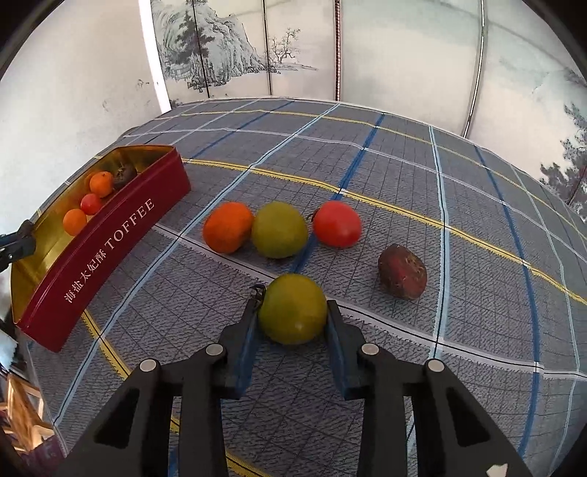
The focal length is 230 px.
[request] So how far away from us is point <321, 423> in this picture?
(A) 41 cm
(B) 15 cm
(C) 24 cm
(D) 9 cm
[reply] D
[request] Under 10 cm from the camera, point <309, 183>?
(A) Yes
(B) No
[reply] B
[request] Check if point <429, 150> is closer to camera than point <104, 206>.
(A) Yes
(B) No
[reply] B
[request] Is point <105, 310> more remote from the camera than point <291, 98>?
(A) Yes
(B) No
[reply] B
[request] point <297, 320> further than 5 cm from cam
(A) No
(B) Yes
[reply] B
